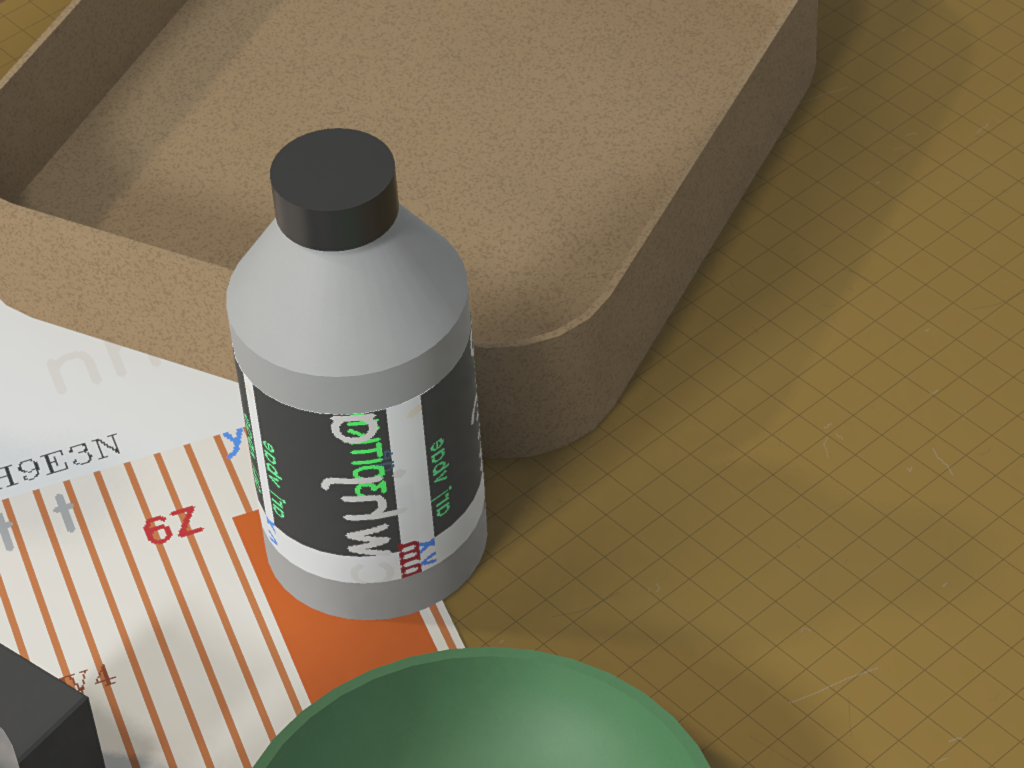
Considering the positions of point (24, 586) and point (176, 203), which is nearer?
point (24, 586)

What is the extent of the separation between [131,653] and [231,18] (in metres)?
0.263

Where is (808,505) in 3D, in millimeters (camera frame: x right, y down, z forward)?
(81, 33, 784)

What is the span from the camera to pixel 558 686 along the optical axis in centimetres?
71.3

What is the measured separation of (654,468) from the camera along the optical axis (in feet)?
2.611

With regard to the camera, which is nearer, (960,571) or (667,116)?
(960,571)

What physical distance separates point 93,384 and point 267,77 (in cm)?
13.9

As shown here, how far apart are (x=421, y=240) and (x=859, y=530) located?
0.155 m

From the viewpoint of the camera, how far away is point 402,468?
72.2cm

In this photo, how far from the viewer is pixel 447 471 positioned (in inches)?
28.90

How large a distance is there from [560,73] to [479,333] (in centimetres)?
11.9

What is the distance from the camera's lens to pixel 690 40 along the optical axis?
3.016 feet

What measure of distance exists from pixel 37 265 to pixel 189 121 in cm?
9.5

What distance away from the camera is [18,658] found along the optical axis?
701mm

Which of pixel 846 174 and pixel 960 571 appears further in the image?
pixel 846 174

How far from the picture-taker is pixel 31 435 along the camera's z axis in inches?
32.05

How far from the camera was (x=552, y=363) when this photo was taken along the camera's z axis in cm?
77.7

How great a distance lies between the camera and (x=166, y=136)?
2.947 feet

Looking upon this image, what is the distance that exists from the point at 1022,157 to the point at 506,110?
6.28 inches

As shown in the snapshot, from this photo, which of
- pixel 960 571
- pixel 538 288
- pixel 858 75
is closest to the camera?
pixel 960 571

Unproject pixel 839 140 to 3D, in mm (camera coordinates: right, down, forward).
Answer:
(101, -75, 889)

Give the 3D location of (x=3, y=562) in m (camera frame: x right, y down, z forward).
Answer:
(-0.138, 0.048, 0.781)

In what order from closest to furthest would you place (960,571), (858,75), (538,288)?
(960,571), (538,288), (858,75)
